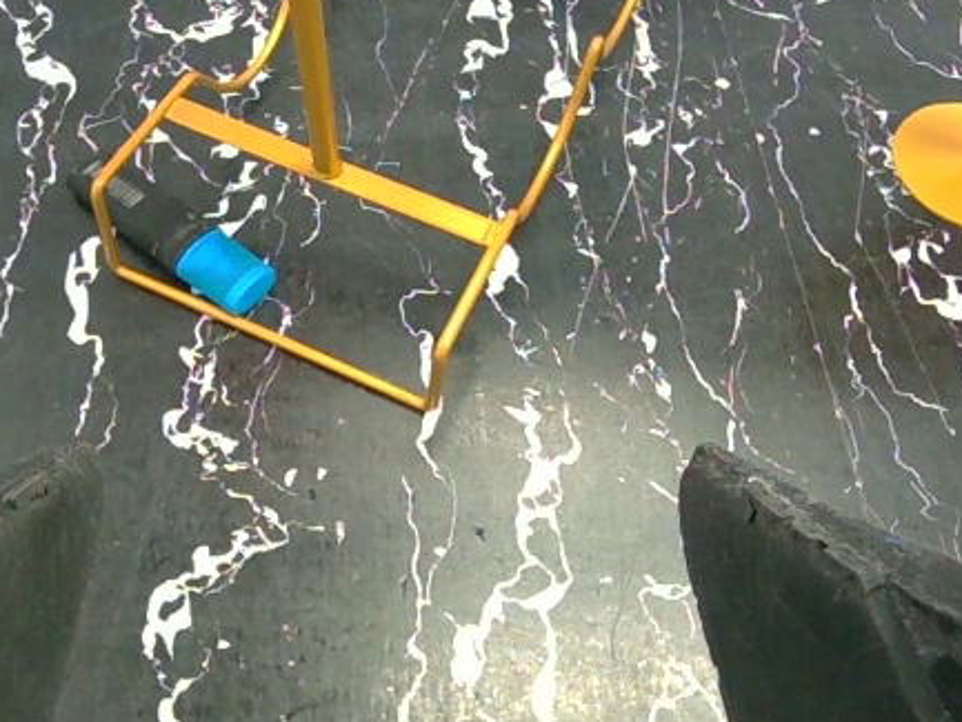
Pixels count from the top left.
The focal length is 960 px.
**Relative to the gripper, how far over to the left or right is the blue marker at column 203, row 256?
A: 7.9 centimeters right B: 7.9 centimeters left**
B

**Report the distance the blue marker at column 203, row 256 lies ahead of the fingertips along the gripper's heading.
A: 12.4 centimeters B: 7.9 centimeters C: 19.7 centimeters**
C

